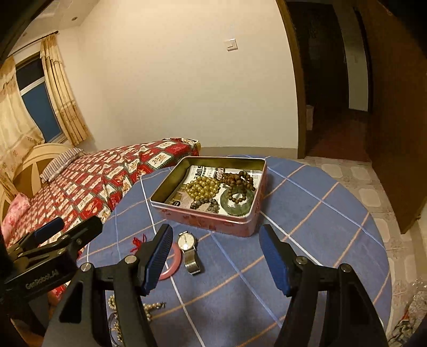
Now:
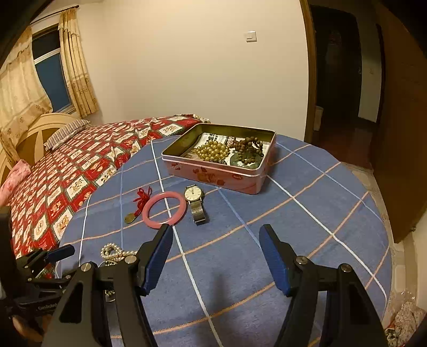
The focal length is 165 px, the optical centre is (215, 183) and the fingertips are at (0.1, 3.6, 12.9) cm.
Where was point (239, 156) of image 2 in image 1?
[230, 191]
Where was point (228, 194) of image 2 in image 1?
[221, 239]
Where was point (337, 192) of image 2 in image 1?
[335, 223]
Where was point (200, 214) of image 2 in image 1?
[194, 267]
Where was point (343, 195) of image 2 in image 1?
[341, 226]
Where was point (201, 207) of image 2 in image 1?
[194, 259]
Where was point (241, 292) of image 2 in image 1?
[240, 336]
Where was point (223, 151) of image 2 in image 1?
[213, 187]
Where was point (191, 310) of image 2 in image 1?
out of view
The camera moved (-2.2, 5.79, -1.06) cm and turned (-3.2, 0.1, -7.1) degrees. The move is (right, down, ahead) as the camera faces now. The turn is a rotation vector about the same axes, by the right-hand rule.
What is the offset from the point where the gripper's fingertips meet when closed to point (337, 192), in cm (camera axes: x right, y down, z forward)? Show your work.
In image 1: (335, 223)
Lens distortion: too large to triangulate
Estimated depth ~ 21.7 cm
Right of the camera ~ 20.2 cm
Down from the camera ~ 1.5 cm
From the fingertips = (right, down, depth) - fingertips = (20.2, 1.5, 21.7) - (0.1, 3.6, 12.9) = (20.1, -2.1, 8.8) cm
Between the fingers? no
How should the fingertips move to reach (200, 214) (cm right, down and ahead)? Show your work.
In image 1: (194, 267)
Lens distortion: too large to triangulate
Estimated depth ~ 22.2 cm
Right of the camera = (x - centre x) * depth / focal length = (200 - 215) * 22.2 / 165 = -2.0 cm
Down from the camera = (y - centre y) * depth / focal length = (214 - 183) * 22.2 / 165 = 4.2 cm
From the fingertips = (right, down, depth) - fingertips = (-2.0, 4.2, 22.2) - (0.1, 3.6, 12.9) = (-2.1, 0.6, 9.3) cm
Between the fingers? no
